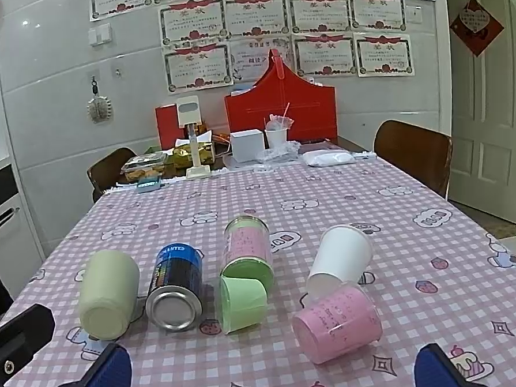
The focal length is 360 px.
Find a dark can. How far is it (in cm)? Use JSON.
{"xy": [174, 308], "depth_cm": 38.0}
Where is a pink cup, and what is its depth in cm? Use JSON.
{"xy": [341, 323], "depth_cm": 31.7}
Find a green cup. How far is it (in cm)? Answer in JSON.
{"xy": [242, 297], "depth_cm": 37.3}
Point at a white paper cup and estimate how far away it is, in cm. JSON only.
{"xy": [345, 253], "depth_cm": 41.5}
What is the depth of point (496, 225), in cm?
212.2
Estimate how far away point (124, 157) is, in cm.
124.4
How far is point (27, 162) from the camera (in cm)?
137.3
